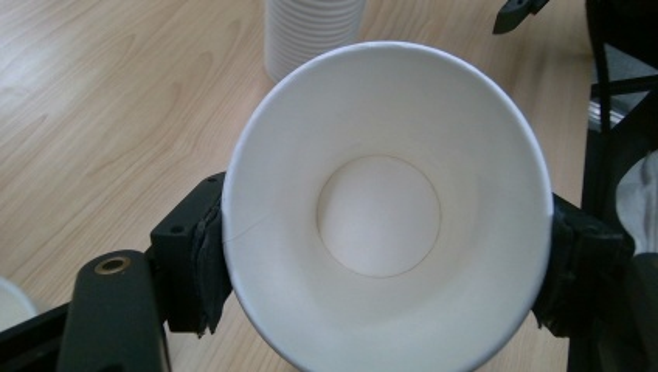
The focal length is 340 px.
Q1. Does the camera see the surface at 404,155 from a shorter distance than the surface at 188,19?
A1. yep

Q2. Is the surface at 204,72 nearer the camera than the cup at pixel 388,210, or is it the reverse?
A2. Out of the surface at 204,72 and the cup at pixel 388,210, closest to the camera is the cup at pixel 388,210.

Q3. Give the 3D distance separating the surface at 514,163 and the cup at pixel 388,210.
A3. A string stretched from the surface at 514,163 to the cup at pixel 388,210 would measure 4.6 cm.

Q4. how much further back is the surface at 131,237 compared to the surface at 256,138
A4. In this image, the surface at 131,237 is behind the surface at 256,138 by roughly 13.7 cm.

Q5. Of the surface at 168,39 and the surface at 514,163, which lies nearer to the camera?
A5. Depth-wise, of the surface at 168,39 and the surface at 514,163, the nearer is the surface at 514,163.

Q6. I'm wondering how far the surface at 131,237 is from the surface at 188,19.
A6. The distance of the surface at 188,19 from the surface at 131,237 is about 20.8 cm.

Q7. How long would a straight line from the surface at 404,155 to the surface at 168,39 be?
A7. The surface at 168,39 lies at a distance from the surface at 404,155 of about 27.5 cm.

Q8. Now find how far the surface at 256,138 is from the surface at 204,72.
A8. The surface at 204,72 and the surface at 256,138 are 23.8 cm apart.

